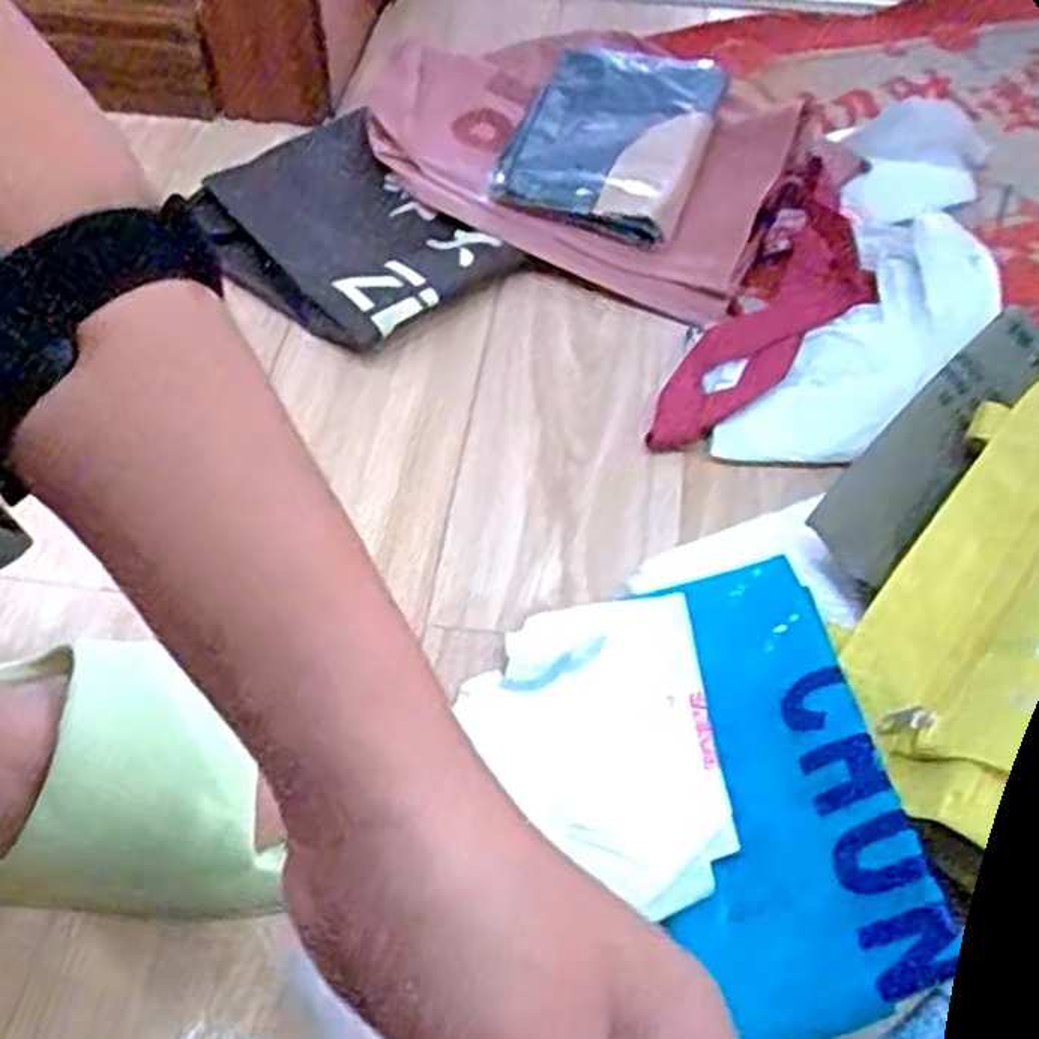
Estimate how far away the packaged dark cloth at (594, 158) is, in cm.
74.7
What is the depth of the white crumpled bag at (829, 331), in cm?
67.2
